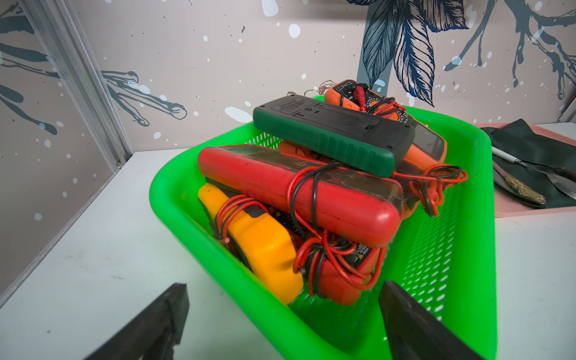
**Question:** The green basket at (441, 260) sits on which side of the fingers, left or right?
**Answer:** Right.

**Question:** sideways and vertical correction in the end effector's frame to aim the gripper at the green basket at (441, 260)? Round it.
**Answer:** 12 cm right / 3 cm down.

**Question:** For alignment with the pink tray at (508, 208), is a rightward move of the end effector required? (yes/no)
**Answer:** Yes.

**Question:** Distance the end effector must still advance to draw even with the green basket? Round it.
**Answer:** Around 4 cm.

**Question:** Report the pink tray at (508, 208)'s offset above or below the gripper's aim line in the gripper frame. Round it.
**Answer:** 8 cm down.

